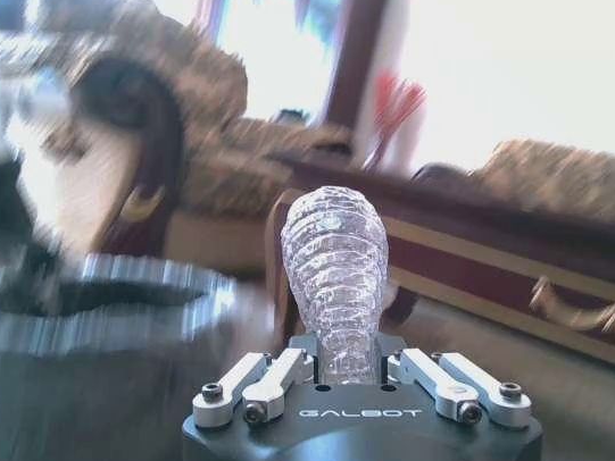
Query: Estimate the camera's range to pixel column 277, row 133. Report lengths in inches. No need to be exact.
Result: 74 in
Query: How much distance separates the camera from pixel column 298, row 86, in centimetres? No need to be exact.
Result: 283 cm
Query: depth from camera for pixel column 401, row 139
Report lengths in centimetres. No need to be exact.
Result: 274 cm
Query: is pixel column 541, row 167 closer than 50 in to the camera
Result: no
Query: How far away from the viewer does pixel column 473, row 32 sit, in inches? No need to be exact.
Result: 97 in
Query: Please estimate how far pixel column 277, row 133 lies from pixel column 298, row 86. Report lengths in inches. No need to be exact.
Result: 42 in
